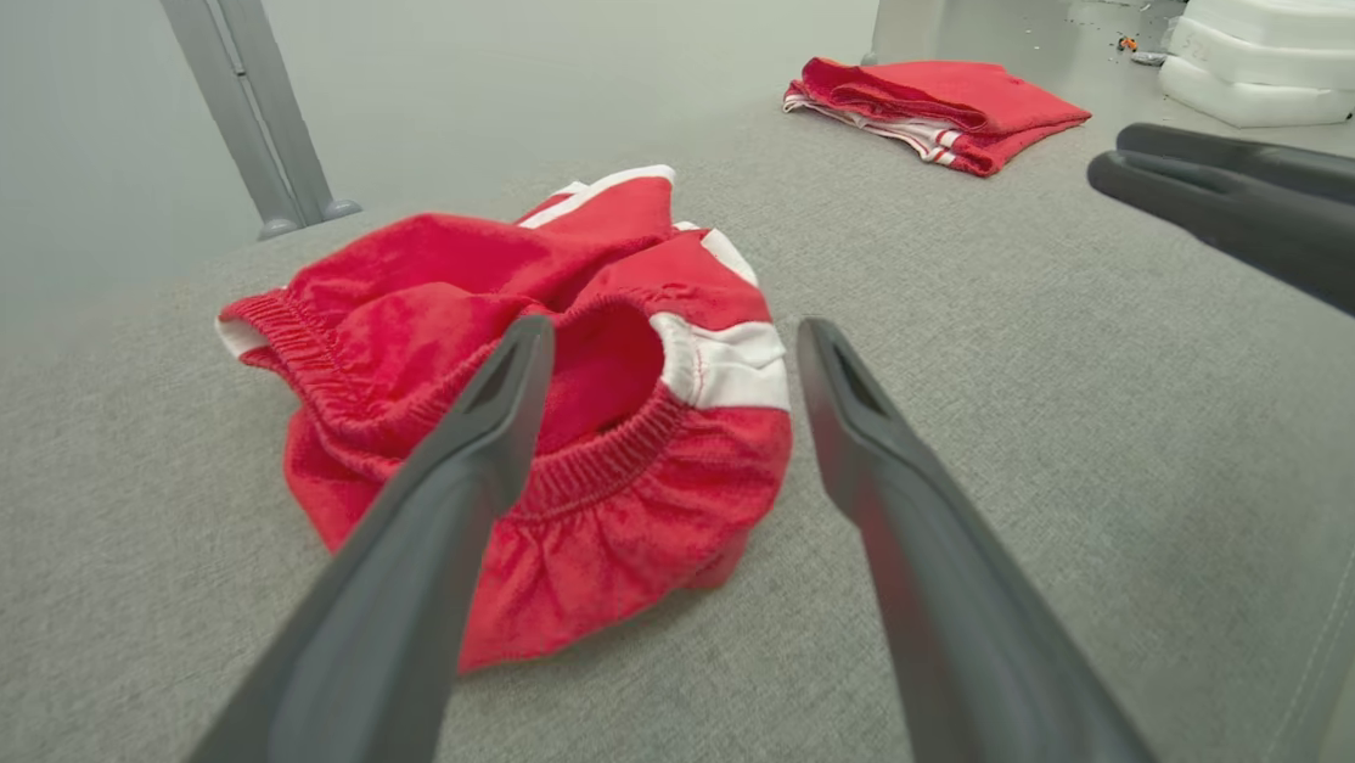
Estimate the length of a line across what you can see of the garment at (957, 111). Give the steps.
Physical span ≈ 19.4 cm
Edge pixels: (803, 69), (1045, 136)
Apparent span = √((1045 - 803)² + (136 - 69)²) = 251 px
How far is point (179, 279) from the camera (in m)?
0.33
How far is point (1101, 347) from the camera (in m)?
0.27
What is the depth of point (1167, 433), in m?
0.24
